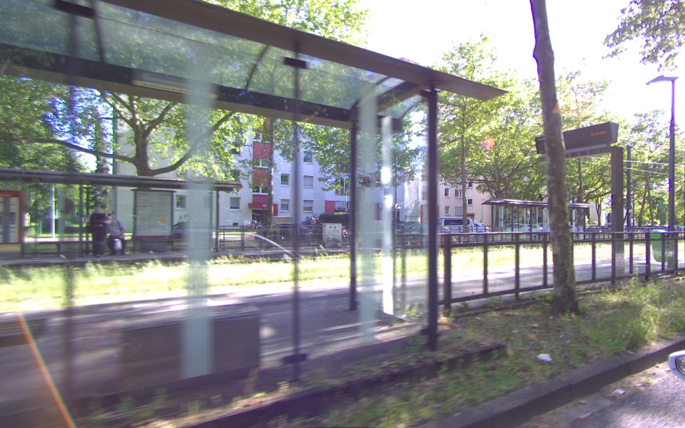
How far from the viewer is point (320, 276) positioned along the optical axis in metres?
8.54

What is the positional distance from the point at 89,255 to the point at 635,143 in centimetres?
4017

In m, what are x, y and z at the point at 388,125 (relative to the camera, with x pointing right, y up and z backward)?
(0.47, 0.94, -3.78)

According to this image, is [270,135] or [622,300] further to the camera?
[270,135]

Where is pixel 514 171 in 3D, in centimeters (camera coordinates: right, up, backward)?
(1783, 462, -3704)

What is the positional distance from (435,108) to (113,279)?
7219 mm

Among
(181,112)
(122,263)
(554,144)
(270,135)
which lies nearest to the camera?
(181,112)

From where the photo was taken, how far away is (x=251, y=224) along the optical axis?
33.8m

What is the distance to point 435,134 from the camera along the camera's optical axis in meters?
3.24

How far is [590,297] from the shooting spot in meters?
5.48

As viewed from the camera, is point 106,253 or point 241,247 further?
point 241,247

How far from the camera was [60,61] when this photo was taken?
185cm

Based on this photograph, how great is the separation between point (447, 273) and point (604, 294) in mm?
3151

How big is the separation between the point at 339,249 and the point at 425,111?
34.4ft

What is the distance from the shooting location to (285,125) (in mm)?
2556

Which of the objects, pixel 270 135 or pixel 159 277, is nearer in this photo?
pixel 159 277

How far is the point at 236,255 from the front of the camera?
1140cm

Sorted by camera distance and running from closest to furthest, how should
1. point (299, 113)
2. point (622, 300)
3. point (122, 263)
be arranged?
point (299, 113) < point (622, 300) < point (122, 263)

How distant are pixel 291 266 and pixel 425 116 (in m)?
6.63

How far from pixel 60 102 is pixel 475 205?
197 ft

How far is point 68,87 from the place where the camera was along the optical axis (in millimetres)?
1875

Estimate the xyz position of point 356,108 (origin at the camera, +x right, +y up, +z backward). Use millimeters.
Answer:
(101, 878, -2956)

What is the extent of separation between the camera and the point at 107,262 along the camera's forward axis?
9664mm
